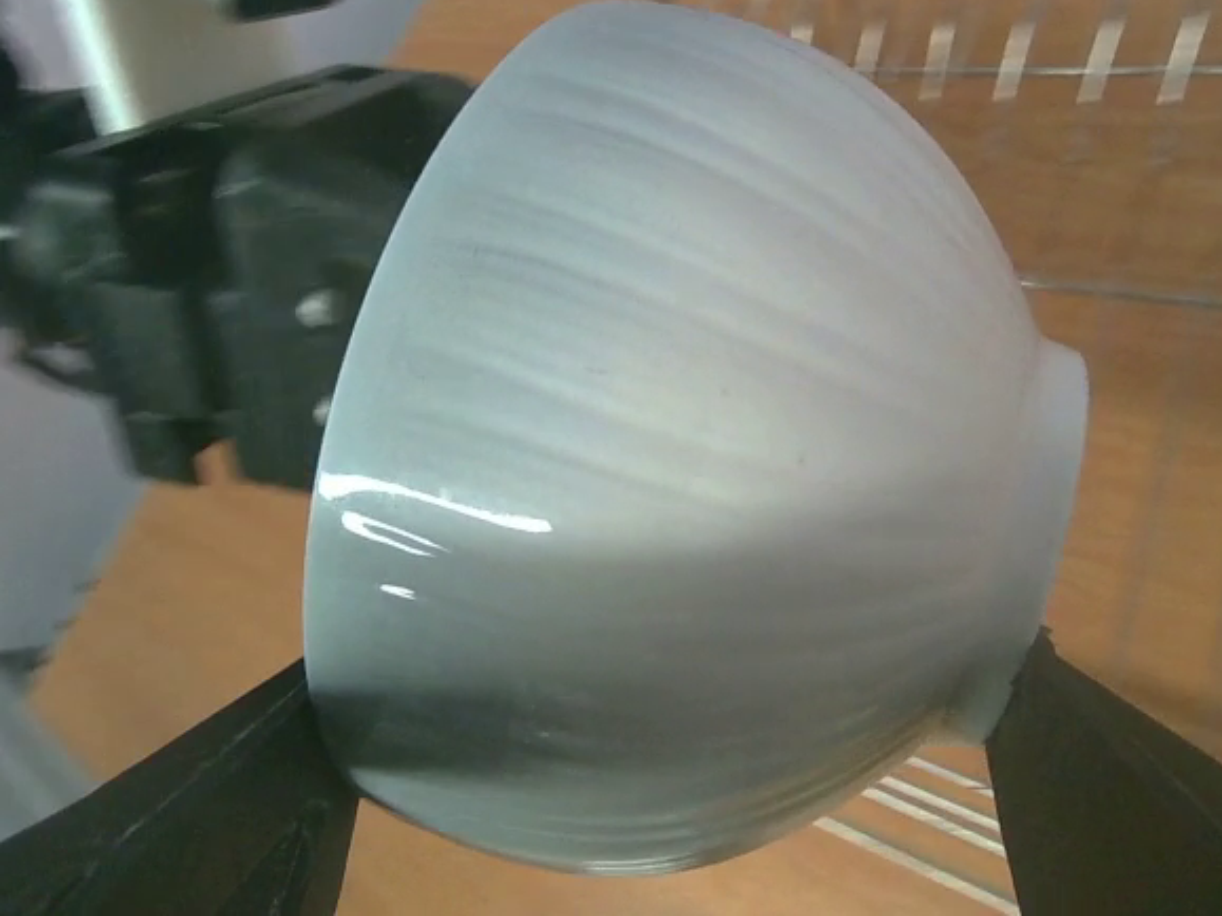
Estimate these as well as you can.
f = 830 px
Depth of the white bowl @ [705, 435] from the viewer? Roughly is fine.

7 cm.

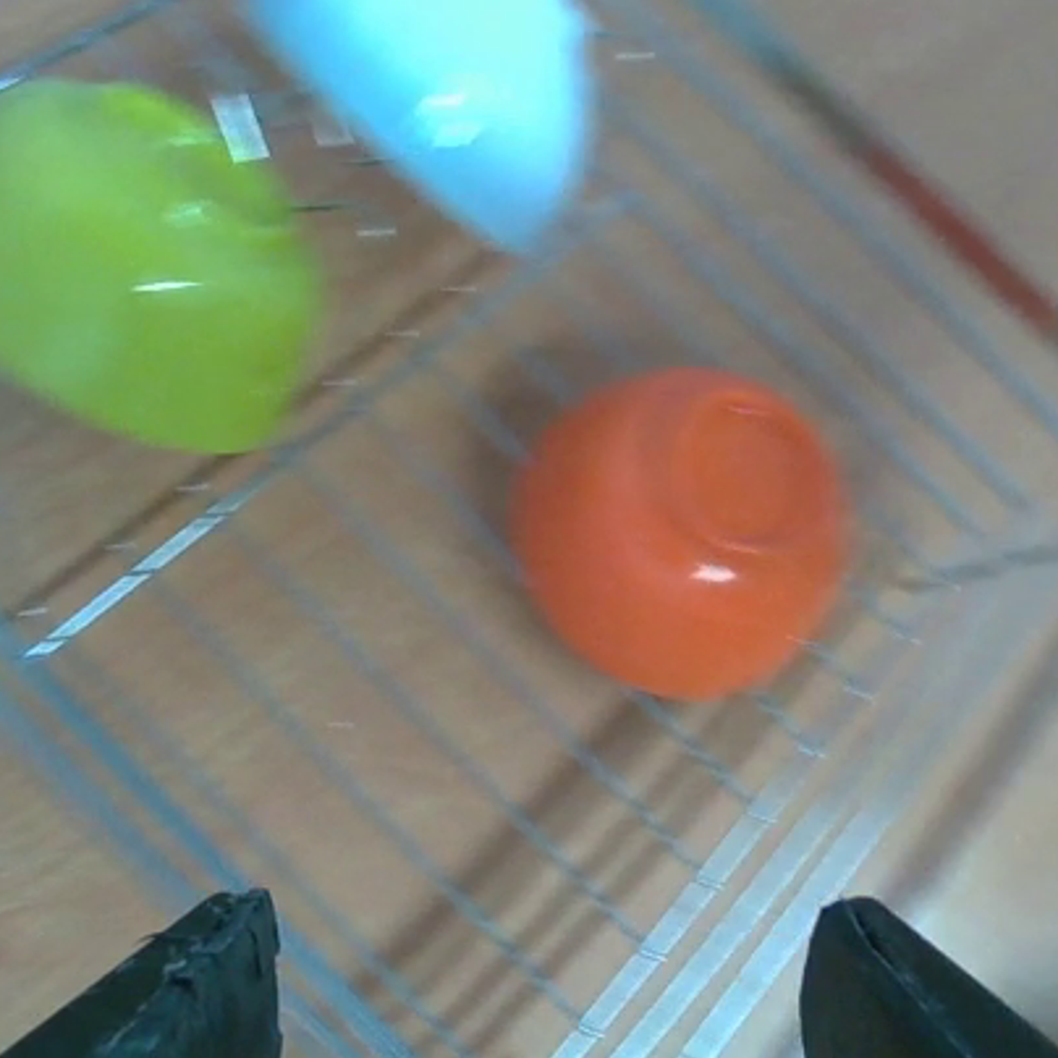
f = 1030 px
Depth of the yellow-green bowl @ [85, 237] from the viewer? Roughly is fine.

24 cm.

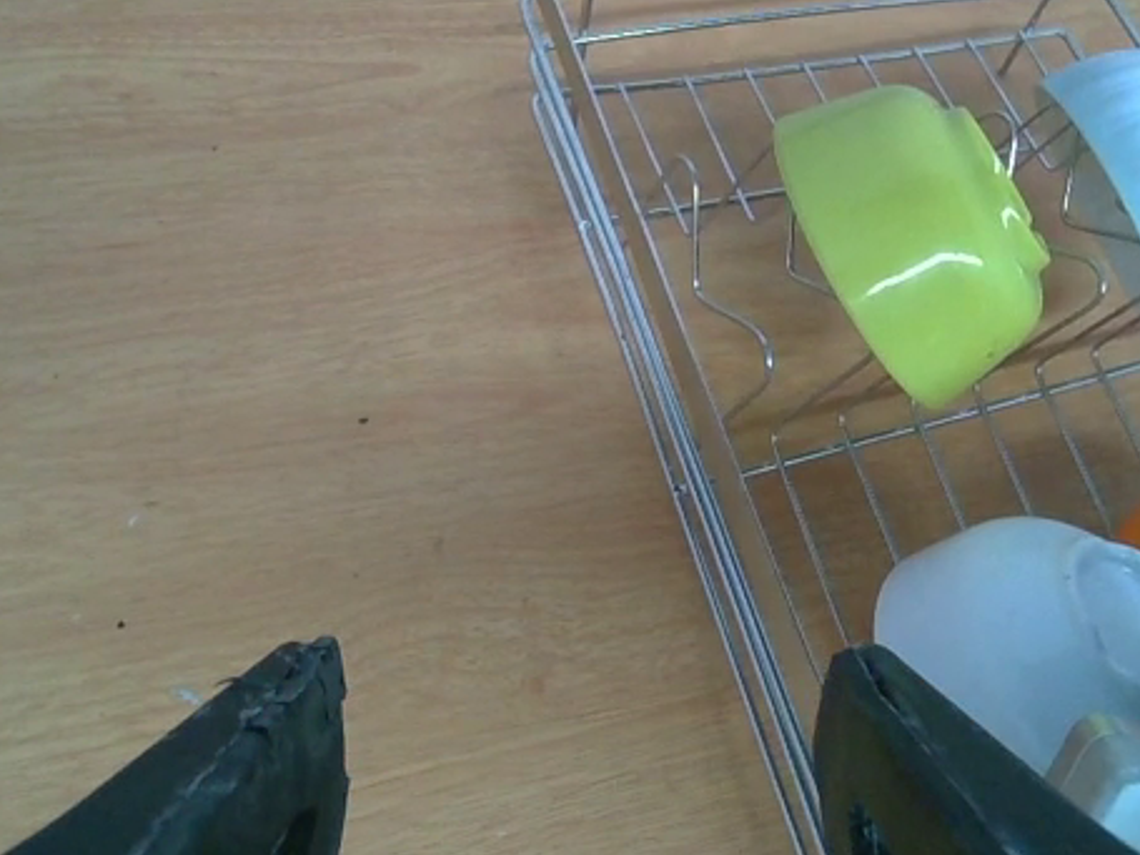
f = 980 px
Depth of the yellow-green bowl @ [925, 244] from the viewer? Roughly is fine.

29 cm.

